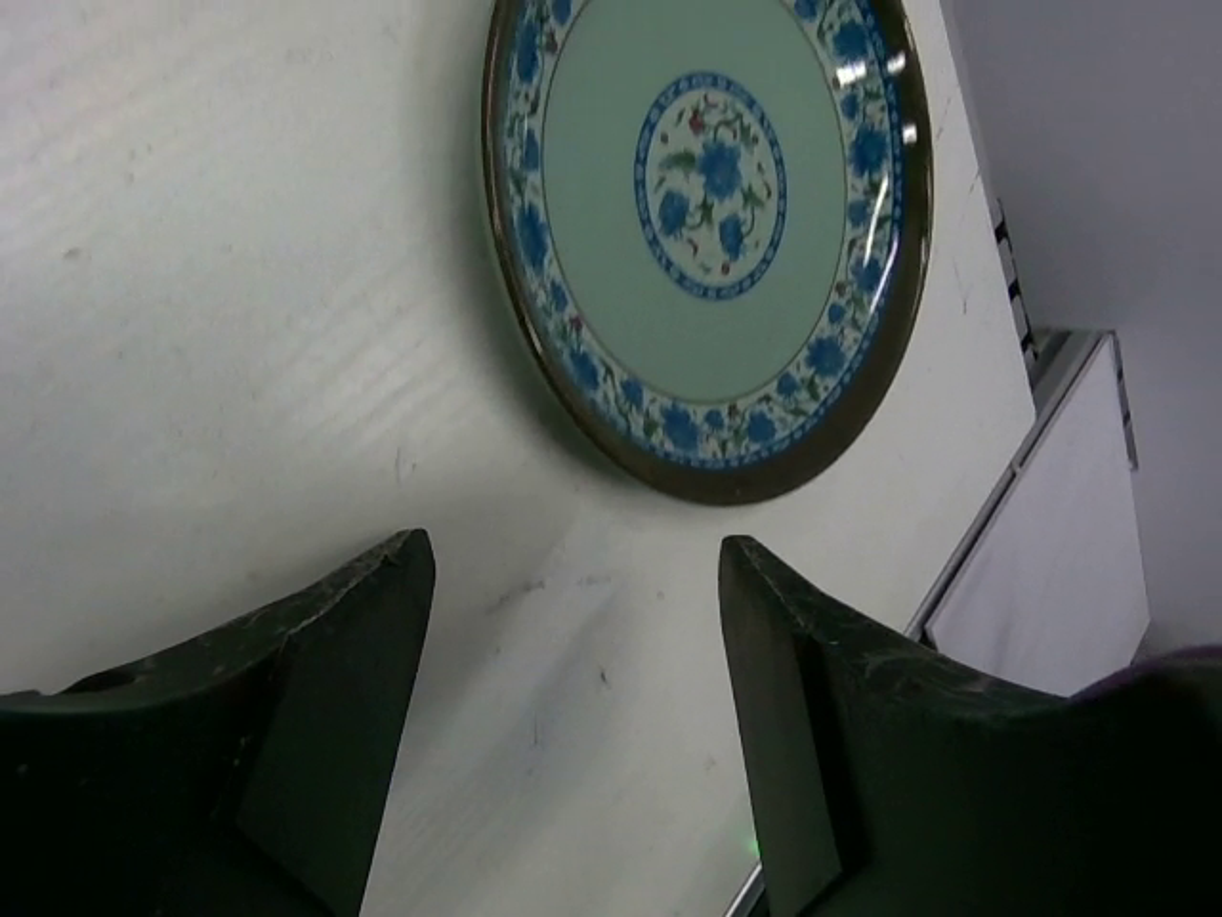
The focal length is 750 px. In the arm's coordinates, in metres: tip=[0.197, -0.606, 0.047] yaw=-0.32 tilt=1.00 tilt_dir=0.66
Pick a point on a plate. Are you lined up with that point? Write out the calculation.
Plate: pixel (711, 167)
Where the gripper would land if lowered straight down: (509, 533)
Error right in the picture ≈ 0.056 m
Error up in the picture ≈ 0.087 m
Picture right, in the arm's axes = (cos(yaw), sin(yaw)) = (cos(-0.32), sin(-0.32)) = (0.949, -0.315)
Picture up, in the arm's axes = (-sin(yaw), cos(yaw)) = (0.315, 0.949)
Move = error right * picture right + error up * picture up = 0.056 * (0.949, -0.315) + 0.087 * (0.315, 0.949) = (0.081, 0.065) m
New position = tip + move = (0.197, -0.606) + (0.081, 0.065) = (0.278, -0.541) m
Length of the move = sqrt(0.081^2 + 0.065^2) = 0.104 m
Lined up (within 0.02 m)? 0.104 >= 0.02, so no
